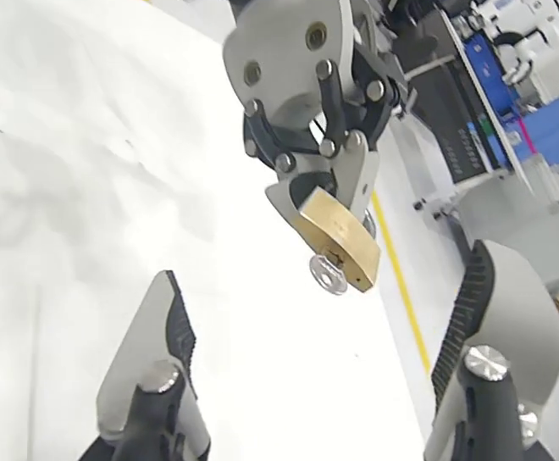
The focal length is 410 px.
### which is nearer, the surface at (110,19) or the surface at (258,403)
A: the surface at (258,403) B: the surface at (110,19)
A

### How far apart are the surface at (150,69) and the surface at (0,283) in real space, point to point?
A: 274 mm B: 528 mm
A

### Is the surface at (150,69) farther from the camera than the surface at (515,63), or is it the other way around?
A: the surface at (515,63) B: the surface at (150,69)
A

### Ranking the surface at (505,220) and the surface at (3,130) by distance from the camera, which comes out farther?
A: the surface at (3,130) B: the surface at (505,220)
B

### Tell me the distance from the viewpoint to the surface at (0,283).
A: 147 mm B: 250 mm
B

